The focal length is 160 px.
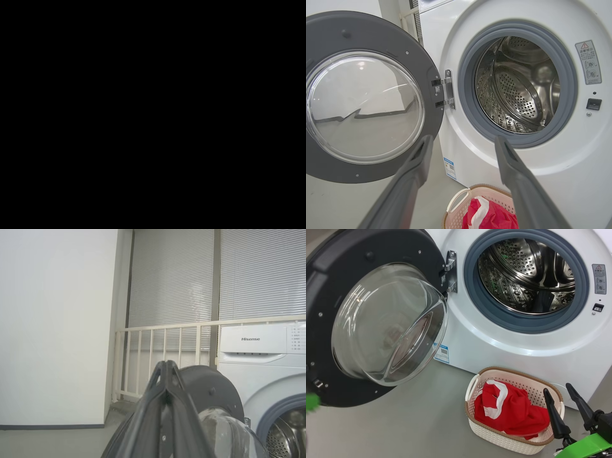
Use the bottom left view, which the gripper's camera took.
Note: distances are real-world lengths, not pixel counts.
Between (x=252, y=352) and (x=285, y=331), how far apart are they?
11.9cm

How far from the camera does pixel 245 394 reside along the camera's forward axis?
1.584ft

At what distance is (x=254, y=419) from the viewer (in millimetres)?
473

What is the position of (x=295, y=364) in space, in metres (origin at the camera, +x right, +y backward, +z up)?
(0.428, -0.414, -0.062)

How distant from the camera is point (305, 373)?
0.399m

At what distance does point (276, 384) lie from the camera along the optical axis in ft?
1.467

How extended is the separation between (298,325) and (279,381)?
184 mm

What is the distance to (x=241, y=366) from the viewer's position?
1.655 ft

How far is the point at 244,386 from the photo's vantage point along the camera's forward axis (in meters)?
0.489

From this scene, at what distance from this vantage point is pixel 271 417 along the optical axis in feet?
1.459

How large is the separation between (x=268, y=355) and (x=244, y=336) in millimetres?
98

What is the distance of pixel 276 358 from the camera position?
449 mm

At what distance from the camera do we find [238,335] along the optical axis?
1.764 ft

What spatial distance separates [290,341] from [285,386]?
14.2cm

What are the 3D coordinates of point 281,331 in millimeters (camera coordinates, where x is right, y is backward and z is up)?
(414, -458, 40)

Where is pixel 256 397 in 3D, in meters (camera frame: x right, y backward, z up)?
(0.350, -0.476, -0.183)

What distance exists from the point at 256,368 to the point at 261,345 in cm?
8.1

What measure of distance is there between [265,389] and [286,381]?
6.7cm
